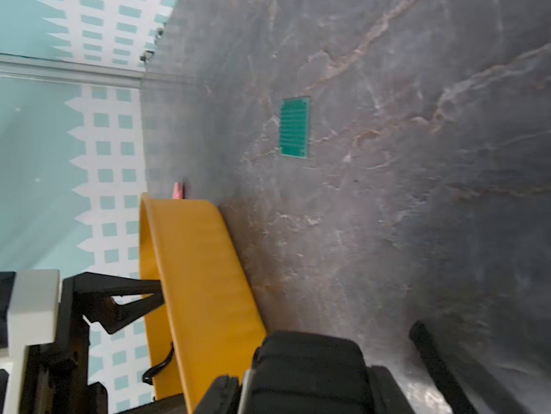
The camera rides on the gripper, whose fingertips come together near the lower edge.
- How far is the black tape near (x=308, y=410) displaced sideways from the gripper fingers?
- Estimate: 2 mm right.
